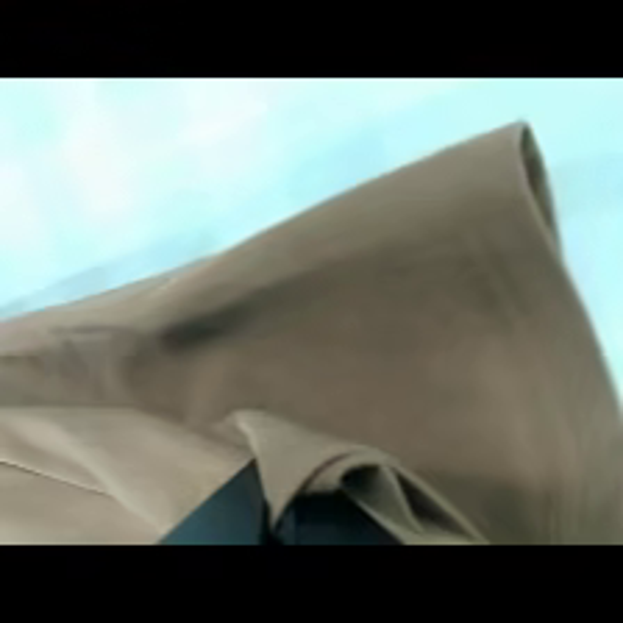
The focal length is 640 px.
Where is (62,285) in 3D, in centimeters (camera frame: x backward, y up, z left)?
(-34.0, 3.3, 11.1)

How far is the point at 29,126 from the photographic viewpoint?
1.031 feet

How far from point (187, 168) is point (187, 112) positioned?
2.1 centimetres

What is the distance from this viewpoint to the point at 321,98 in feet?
0.691

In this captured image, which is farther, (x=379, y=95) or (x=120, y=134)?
(x=120, y=134)

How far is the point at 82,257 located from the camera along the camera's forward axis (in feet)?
1.052

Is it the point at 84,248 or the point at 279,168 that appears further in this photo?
the point at 84,248

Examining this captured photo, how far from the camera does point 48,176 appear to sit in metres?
0.318

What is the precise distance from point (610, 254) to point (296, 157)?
0.106 meters

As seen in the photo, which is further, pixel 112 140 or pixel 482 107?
pixel 112 140

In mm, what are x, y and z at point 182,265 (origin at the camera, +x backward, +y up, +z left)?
(-274, 35, 38)

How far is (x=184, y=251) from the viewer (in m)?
0.274

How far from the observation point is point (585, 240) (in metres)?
0.175

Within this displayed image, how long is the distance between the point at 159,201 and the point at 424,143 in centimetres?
12.3

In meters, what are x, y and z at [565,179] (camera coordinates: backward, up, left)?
(-0.173, 0.045, -0.080)

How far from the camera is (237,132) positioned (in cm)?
23.6

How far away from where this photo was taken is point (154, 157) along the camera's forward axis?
26.7 cm

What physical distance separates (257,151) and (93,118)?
9.4cm

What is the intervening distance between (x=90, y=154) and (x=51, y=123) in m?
0.029

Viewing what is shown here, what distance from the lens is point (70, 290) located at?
1.103 feet

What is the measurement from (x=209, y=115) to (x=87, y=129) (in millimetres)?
76
